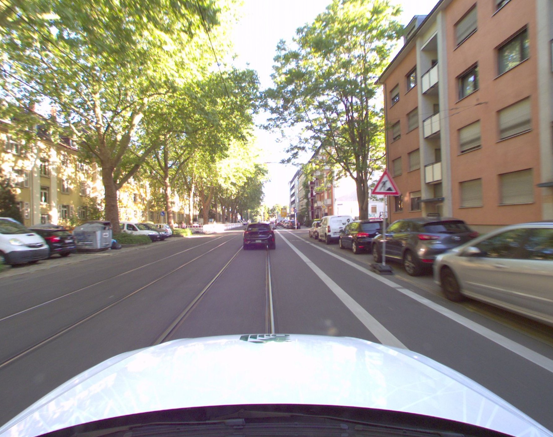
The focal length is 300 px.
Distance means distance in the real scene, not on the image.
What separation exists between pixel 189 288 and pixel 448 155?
55.6 feet

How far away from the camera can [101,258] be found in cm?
1402

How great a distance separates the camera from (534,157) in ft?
41.4

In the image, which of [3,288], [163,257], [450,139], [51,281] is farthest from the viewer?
[450,139]

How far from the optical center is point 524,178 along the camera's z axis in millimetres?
13368

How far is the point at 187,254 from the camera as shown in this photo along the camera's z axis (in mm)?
13927

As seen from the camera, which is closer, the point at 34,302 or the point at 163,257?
the point at 34,302

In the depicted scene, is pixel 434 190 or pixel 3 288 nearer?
pixel 3 288

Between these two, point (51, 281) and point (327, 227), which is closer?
point (51, 281)

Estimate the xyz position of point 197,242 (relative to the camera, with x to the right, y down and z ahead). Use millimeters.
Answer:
(-5920, 1790, 22231)

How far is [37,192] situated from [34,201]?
0.91 meters

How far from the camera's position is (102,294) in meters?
6.49

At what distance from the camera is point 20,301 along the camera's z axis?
6.06 m

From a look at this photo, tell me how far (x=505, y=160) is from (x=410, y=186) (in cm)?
894

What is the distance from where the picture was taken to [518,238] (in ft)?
15.1

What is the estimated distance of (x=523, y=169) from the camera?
43.8 feet

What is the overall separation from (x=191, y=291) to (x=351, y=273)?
461cm

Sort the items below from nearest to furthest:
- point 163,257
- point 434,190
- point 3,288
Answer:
point 3,288
point 163,257
point 434,190

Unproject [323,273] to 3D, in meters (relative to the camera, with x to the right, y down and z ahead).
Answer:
(1.30, 1.53, 8.75)

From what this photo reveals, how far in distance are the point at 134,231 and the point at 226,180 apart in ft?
72.8

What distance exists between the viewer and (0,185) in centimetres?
2220

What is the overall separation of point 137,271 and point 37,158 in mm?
28387

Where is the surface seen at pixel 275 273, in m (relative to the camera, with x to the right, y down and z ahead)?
(-0.06, 1.55, 8.75)
